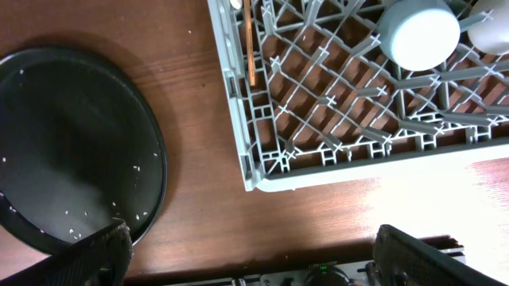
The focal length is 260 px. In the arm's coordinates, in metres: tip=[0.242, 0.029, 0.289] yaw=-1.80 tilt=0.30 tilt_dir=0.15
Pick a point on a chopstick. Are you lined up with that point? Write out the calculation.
Chopstick: at (248, 43)
Going straight down, the gripper lands at: (275, 136)
Gap right in the picture: about -0.037 m
Gap up in the picture: about 0.127 m
Picture right, in the arm's axes = (cos(yaw), sin(yaw)) = (cos(-1.80), sin(-1.80)) = (-0.227, -0.974)
Picture up, in the arm's axes = (-sin(yaw), cos(yaw)) = (0.974, -0.227)
Move = gap right * picture right + gap up * picture up = -0.037 * (-0.227, -0.974) + 0.127 * (0.974, -0.227) = (0.132, 0.007) m
Target = tip + move = (0.242, 0.029) + (0.132, 0.007) = (0.374, 0.036) m
Length of the move = sqrt(0.132^2 + 0.007^2) = 0.132 m
Lined up (within 0.02 m)? 0.132 >= 0.02, so no
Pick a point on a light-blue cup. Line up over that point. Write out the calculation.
Light-blue cup: at (417, 36)
Going straight down, the gripper lands at: (275, 136)
Gap right in the picture: about 0.138 m
Gap up in the picture: about 0.113 m
Picture right, in the arm's axes = (cos(yaw), sin(yaw)) = (cos(-1.80), sin(-1.80)) = (-0.227, -0.974)
Picture up, in the arm's axes = (-sin(yaw), cos(yaw)) = (0.974, -0.227)
Move = gap right * picture right + gap up * picture up = 0.138 * (-0.227, -0.974) + 0.113 * (0.974, -0.227) = (0.079, -0.160) m
Target = tip + move = (0.242, 0.029) + (0.079, -0.160) = (0.321, -0.131) m
Length of the move = sqrt(0.079^2 + (-0.160)^2) = 0.178 m
Lined up already (within 0.02 m)? 0.178 >= 0.02, so no
